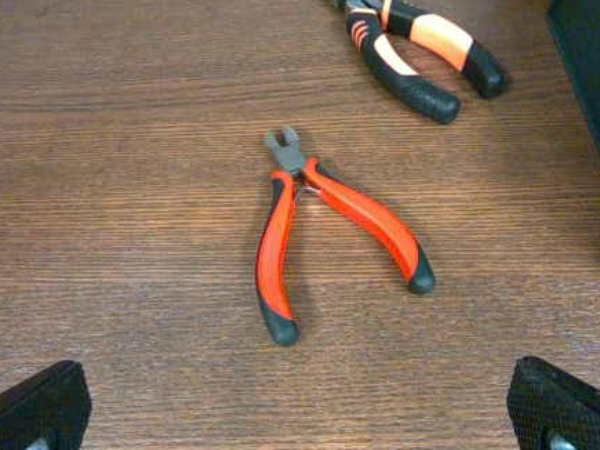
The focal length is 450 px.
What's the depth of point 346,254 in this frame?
20.5 cm
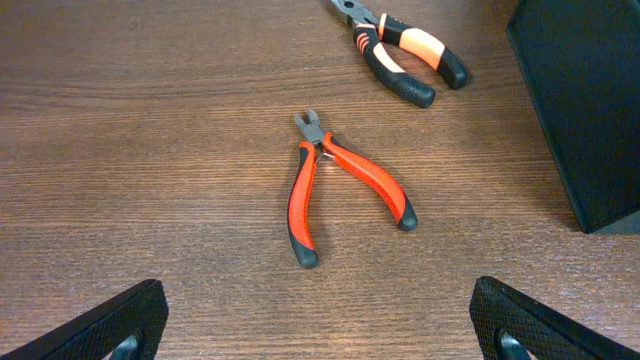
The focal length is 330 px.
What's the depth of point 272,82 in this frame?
26.0 cm
